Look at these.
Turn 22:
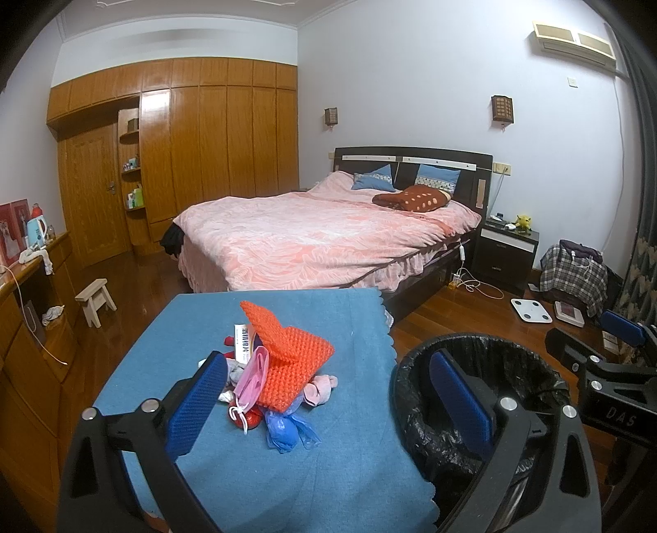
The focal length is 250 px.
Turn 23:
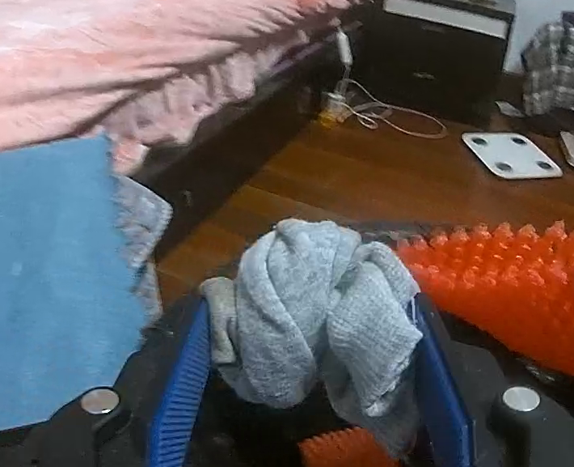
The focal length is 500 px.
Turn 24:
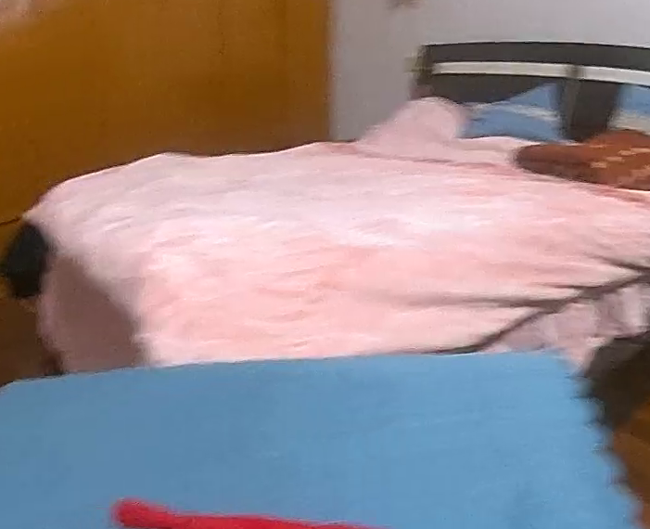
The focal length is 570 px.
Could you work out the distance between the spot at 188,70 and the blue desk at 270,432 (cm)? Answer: 307.5 centimeters
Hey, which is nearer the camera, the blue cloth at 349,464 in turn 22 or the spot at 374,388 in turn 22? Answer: the blue cloth at 349,464 in turn 22
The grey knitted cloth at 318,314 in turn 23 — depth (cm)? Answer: 11.2 centimeters
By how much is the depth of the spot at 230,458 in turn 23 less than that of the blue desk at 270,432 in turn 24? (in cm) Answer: 17.3 centimeters
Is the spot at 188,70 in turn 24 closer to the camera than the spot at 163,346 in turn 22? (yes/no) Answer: no
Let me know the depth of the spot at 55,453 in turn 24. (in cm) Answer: 42.1 centimeters
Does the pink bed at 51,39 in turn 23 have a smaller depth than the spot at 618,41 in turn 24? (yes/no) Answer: yes
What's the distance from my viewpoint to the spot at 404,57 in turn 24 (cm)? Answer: 313.1 centimeters
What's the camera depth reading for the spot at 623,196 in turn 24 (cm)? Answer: 132.4 centimeters
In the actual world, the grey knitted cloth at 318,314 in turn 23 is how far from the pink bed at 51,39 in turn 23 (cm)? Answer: 81.8 centimeters
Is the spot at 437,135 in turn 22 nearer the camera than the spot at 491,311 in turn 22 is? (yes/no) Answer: no
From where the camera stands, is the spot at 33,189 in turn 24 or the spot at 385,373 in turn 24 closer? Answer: the spot at 385,373 in turn 24
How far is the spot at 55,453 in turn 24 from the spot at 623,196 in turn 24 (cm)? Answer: 137.8 centimeters
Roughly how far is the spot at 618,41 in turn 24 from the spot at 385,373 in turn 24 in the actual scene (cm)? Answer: 223.4 centimeters
